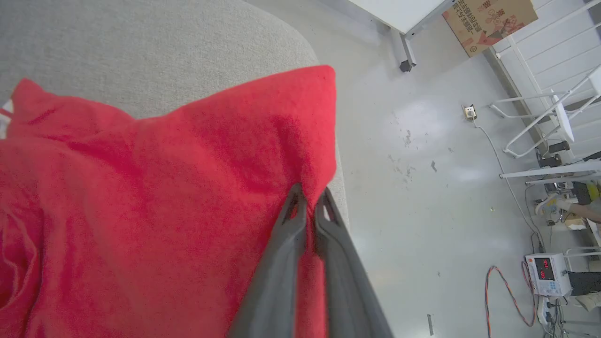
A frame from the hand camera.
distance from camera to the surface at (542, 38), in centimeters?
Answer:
around 204.2 centimeters
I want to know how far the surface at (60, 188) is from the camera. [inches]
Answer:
around 4.8 inches
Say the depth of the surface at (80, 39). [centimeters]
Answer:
around 17.6 centimeters
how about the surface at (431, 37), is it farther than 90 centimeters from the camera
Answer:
yes
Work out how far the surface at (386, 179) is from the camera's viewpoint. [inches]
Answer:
around 38.0 inches
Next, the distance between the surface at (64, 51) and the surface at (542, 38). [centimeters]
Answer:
around 330.3 centimeters
